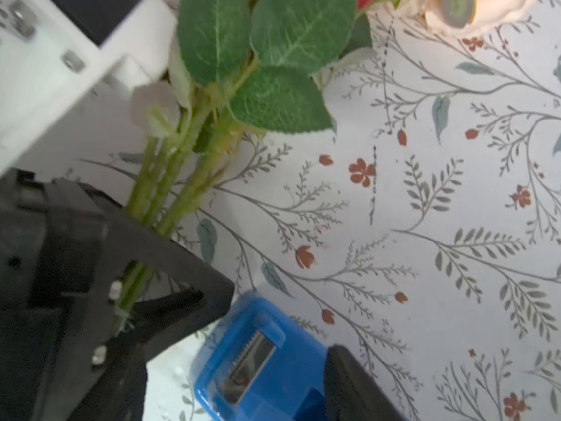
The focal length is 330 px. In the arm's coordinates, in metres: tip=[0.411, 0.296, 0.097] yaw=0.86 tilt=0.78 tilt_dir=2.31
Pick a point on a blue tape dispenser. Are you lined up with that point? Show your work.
Blue tape dispenser: pixel (263, 373)
Where the gripper would land if it went straight down: (219, 334)
Error right in the picture: about 0.018 m
Error up in the picture: about -0.012 m
Picture right, in the arm's axes = (cos(yaw), sin(yaw)) = (cos(0.86), sin(0.86)) = (0.652, 0.758)
Picture up, in the arm's axes = (-sin(yaw), cos(yaw)) = (-0.758, 0.652)
Move = error right * picture right + error up * picture up = 0.018 * (0.652, 0.758) + (-0.012) * (-0.758, 0.652) = (0.021, 0.006) m
New position = tip + move = (0.411, 0.296) + (0.021, 0.006) = (0.432, 0.302) m
Length of the move = sqrt(0.021^2 + 0.006^2) = 0.022 m
Lined up (within 0.02 m)? 0.022 >= 0.02, so no
